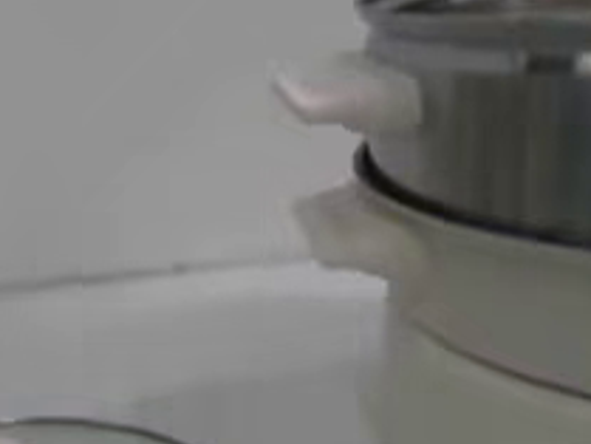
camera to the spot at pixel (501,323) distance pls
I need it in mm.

358 mm or so.

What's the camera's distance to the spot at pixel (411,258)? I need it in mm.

The depth is 383 mm.

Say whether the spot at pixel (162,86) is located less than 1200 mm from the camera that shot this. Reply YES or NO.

YES

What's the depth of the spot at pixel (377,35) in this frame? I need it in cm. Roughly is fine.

The spot at pixel (377,35) sits about 39 cm away.

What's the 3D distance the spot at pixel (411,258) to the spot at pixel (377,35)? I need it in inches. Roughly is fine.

My estimate is 4 in.

